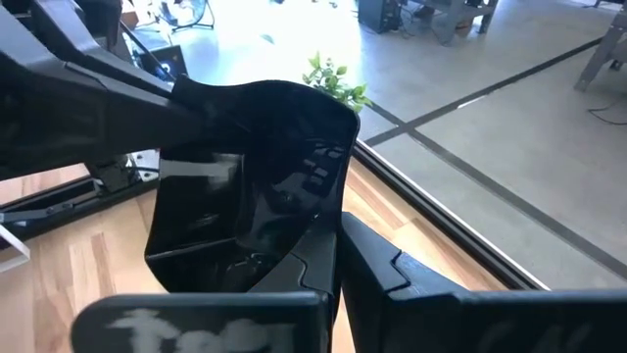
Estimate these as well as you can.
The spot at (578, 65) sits 8.9 feet from the camera.
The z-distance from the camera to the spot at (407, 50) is 9.9 feet.
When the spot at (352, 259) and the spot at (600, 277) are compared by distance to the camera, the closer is the spot at (352, 259).
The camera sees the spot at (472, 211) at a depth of 5.2 feet.
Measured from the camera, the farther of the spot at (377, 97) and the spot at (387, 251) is the spot at (377, 97).
